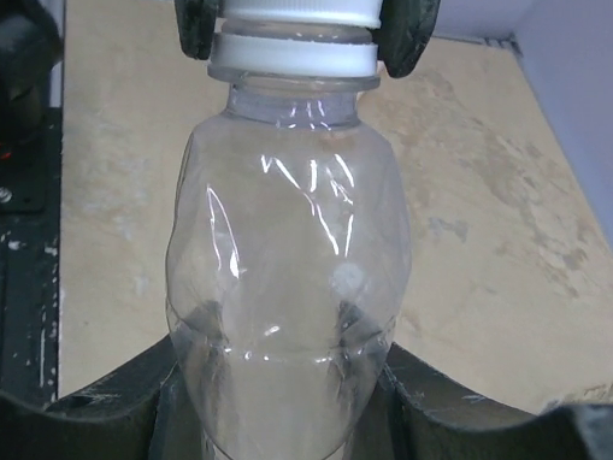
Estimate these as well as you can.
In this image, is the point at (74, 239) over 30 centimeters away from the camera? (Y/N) Y
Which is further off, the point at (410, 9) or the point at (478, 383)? point at (478, 383)
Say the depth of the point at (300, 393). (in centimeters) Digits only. 8.4
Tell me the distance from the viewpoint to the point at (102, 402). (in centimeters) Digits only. 6.9
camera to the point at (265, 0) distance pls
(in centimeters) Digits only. 7.5
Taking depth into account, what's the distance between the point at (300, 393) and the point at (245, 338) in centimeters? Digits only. 1.4
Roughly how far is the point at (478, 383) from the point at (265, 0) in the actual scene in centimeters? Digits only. 50.6
